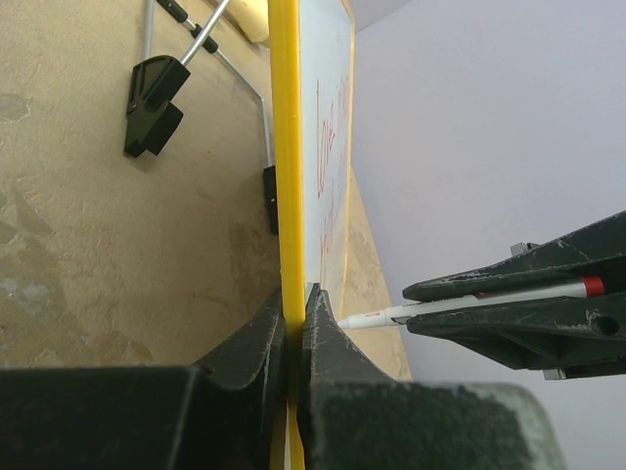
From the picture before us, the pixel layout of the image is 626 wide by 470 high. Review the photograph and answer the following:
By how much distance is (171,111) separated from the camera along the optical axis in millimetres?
218

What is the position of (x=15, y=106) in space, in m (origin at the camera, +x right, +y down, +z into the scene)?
(-0.144, -0.062, 0.178)

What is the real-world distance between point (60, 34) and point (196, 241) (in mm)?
141

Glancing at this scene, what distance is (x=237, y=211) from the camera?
0.315 m

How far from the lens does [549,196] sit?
581 mm

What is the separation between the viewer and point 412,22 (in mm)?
696

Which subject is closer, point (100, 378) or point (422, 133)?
point (100, 378)

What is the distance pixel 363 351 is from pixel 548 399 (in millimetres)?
321

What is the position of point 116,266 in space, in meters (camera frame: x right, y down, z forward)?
(-0.106, 0.015, 0.199)

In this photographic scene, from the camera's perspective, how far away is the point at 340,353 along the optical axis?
0.085 meters

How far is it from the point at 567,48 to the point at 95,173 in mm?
685

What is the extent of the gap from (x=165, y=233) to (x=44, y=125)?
0.273ft

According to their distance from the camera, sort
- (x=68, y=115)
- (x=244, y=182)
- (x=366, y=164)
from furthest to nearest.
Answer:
(x=366, y=164) > (x=244, y=182) > (x=68, y=115)

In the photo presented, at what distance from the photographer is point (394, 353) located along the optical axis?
22.45 inches

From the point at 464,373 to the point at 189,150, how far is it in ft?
1.804

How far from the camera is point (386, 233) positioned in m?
0.686

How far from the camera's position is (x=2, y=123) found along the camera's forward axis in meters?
0.171

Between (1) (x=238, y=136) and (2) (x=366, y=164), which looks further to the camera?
(2) (x=366, y=164)

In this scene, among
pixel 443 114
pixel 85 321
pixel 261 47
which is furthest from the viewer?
pixel 443 114

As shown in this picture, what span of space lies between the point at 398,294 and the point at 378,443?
65.4cm

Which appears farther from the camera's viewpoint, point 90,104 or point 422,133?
point 422,133

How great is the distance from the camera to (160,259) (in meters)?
0.227

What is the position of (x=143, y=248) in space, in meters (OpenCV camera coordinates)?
(-0.101, 0.006, 0.218)
